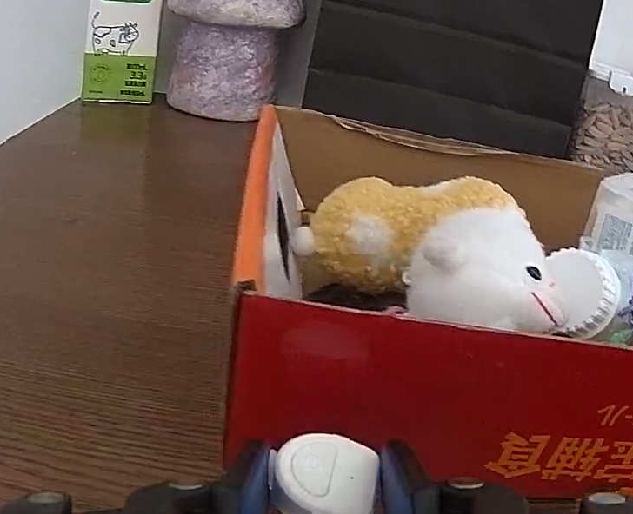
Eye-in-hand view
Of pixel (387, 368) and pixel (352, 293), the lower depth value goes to pixel (387, 368).
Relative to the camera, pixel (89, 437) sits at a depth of 8.2 inches.
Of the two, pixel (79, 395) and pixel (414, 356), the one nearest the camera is pixel (414, 356).
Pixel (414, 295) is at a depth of 9.3 inches.
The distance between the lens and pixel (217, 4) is 21.2 inches.
